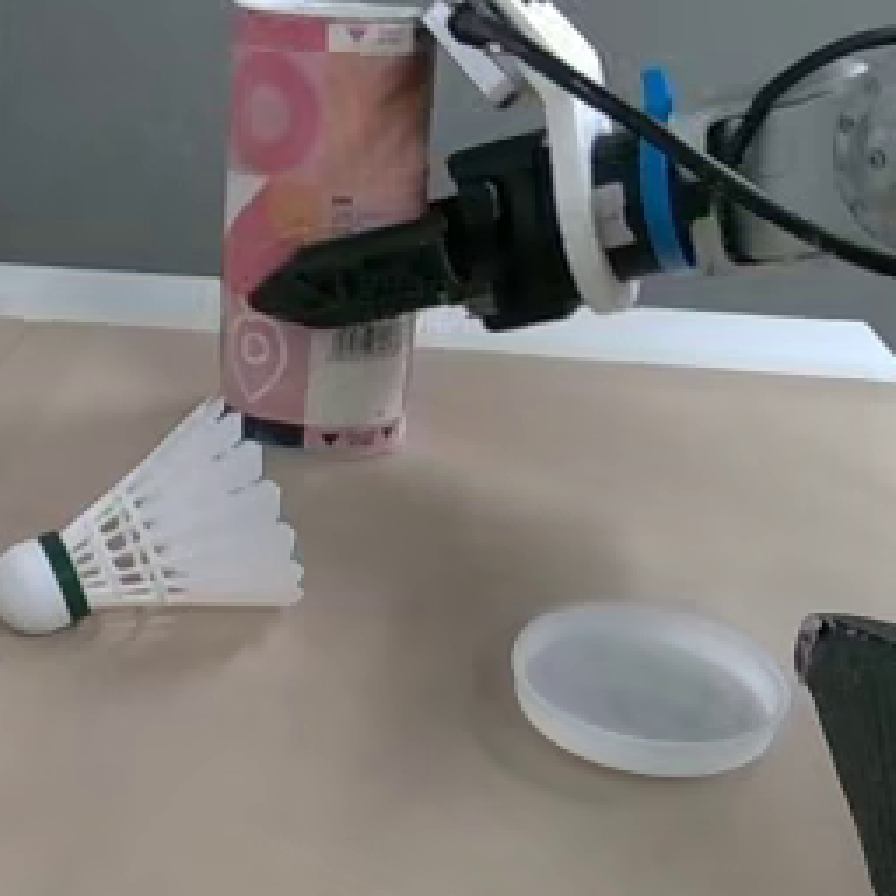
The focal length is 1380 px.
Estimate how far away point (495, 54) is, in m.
0.42
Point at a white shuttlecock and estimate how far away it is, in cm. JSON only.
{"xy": [190, 530], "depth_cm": 38.8}
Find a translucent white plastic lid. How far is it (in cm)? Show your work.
Location: (642, 687)
Endpoints: (517, 668), (787, 713)
Apparent size = sqrt((787 - 517)^2 + (713 - 668)^2) = 274 px
Actual size ≈ 6.9 cm
Distance from the camera = focal length * actual size / apparent size = 1380 * 6.9 / 274 = 34.8 cm
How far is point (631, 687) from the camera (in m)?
0.36
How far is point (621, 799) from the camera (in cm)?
32.2
